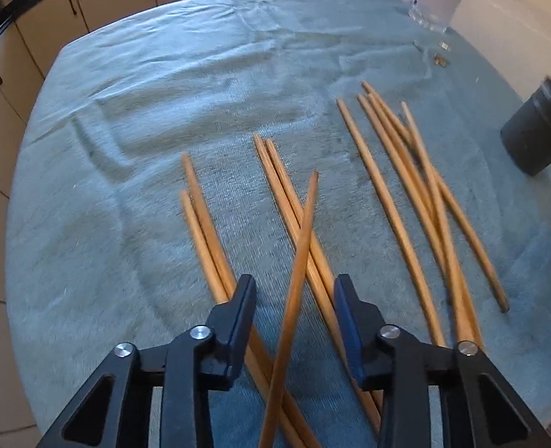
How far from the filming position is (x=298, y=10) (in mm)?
274

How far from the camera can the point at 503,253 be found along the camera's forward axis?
0.532 feet

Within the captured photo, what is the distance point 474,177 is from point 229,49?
27.2 centimetres

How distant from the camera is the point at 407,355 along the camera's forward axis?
0.064 metres

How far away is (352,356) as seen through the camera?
7.9 cm

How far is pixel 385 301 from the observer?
14.7cm

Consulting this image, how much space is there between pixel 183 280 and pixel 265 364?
66 mm

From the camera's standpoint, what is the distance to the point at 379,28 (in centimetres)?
27.2

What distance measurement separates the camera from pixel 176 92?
20.0 centimetres

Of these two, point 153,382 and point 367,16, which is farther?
point 367,16

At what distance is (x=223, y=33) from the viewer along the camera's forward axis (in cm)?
24.0

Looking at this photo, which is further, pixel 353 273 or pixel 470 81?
pixel 470 81

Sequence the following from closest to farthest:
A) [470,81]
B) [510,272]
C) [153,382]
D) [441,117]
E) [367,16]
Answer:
[153,382]
[510,272]
[441,117]
[470,81]
[367,16]

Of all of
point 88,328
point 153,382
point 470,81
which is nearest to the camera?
point 153,382

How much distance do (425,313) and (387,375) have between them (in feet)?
0.334

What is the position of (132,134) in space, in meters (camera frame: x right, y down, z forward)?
(-0.117, -0.070, 0.181)

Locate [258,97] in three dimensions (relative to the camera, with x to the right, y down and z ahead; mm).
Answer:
(-16, -105, 201)

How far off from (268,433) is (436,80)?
1.212 feet

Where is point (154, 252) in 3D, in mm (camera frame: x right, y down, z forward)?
(-75, 18, 150)

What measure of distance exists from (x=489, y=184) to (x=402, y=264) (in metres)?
0.138

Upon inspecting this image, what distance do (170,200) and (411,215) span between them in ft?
0.545

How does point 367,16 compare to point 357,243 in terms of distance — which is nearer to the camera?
point 357,243

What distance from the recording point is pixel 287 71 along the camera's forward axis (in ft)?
0.708
